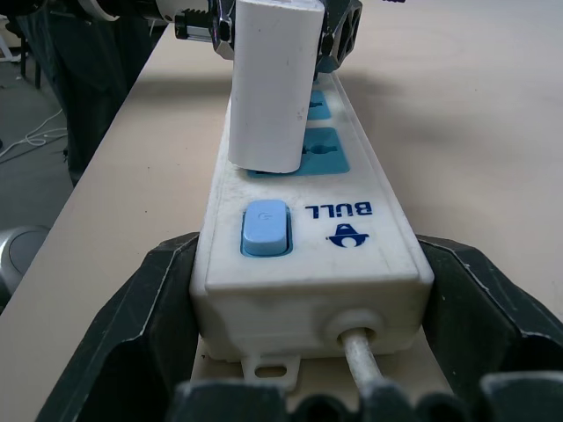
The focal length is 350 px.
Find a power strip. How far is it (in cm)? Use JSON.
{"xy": [311, 264], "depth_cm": 7.8}
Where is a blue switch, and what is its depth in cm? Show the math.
Location: (265, 229)
Endpoints: (243, 228), (287, 228)
Size in pixels = 287 - 243 = 44 px
True size ~ 1.0 cm
Depth = focal length * true size / size in pixels = 350 * 1.0 / 44 = 8.0 cm
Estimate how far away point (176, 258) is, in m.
0.07
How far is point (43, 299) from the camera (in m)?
0.11
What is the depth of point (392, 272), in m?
0.07
